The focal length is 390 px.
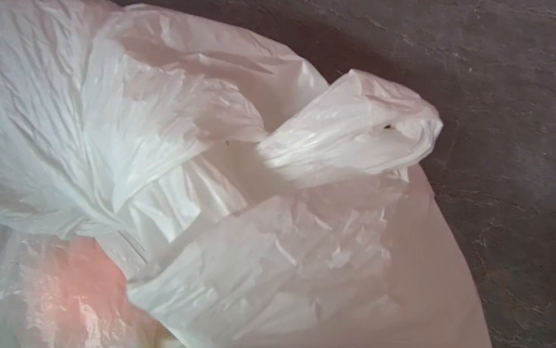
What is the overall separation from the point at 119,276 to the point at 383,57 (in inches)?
9.50

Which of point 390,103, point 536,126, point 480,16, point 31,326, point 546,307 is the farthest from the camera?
point 480,16

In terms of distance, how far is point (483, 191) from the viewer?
10.91 inches

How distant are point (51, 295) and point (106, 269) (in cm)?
2.5

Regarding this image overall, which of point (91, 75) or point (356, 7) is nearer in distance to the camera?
point (91, 75)

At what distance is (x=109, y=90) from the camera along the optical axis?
5.85 inches

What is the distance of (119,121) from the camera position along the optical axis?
0.14 m

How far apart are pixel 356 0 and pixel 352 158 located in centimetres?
25.3

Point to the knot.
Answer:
(159, 197)

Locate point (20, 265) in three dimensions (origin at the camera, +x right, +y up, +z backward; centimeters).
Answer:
(-12.2, -4.1, -22.0)

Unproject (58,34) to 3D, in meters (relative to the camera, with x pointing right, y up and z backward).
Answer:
(-0.076, 0.047, -0.156)

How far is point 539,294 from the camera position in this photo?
0.824ft

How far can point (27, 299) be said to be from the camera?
0.704ft

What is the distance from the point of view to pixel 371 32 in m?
0.33

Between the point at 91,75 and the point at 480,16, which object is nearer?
the point at 91,75

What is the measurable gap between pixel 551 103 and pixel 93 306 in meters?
0.35

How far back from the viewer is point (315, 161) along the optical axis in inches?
5.37

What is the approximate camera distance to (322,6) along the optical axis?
1.119 feet
